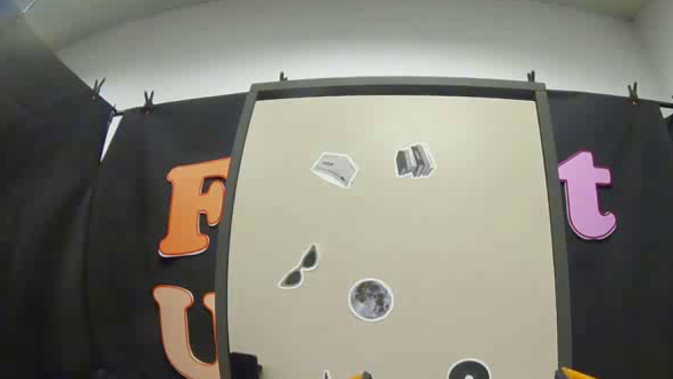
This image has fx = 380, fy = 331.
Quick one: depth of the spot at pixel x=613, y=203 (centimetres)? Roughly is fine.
The photo places the spot at pixel x=613, y=203 at a depth of 89 cm.
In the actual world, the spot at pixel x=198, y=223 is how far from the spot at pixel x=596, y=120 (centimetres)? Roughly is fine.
The spot at pixel x=198, y=223 and the spot at pixel x=596, y=120 sit about 132 cm from each other.
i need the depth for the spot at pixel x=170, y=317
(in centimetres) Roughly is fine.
The spot at pixel x=170, y=317 sits 101 cm from the camera.
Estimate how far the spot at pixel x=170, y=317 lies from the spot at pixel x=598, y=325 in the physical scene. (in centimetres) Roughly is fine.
The distance separating the spot at pixel x=598, y=325 and the spot at pixel x=170, y=317 is roughly 126 cm.
